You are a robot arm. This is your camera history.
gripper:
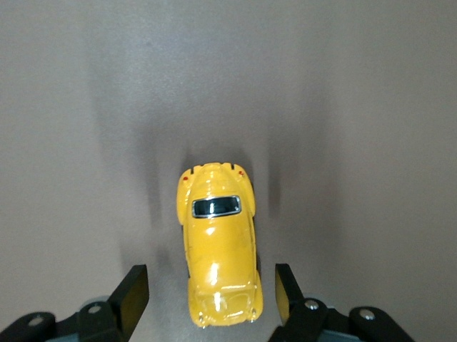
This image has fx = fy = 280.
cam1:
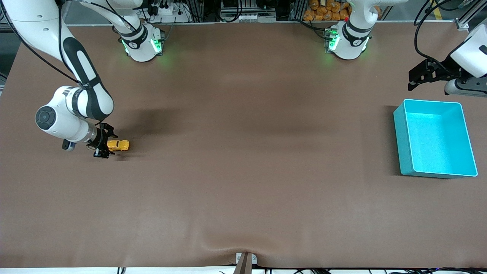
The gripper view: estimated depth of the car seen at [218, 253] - 15 cm
